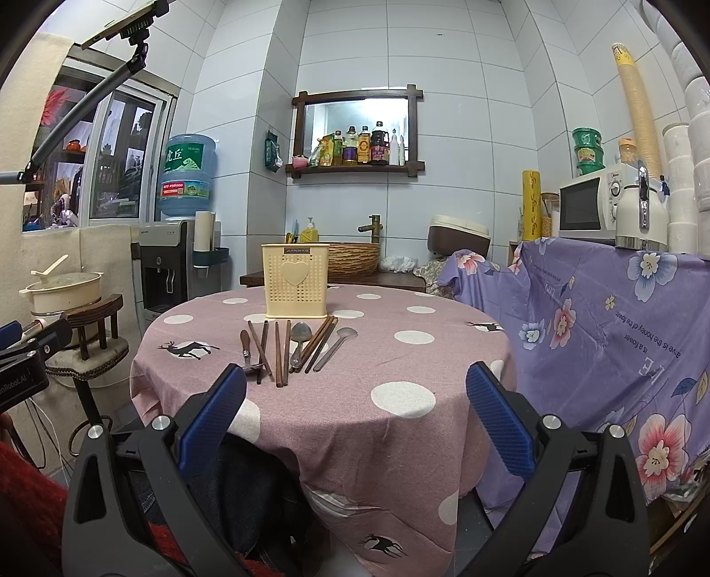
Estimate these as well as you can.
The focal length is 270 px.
Q1. Which of the spot at pixel (576, 336) or the spot at pixel (244, 101) is the shorter distance from the camera?
A1. The spot at pixel (576, 336) is in front.

Q2. Work out how far the spot at pixel (237, 304) is from the camera's viewpoint.
A2. Maybe 657 mm.

Q3. If I drew a straight line from the spot at pixel (237, 304) to the spot at pixel (576, 336), how long would it be?
A3. 920 mm or so.

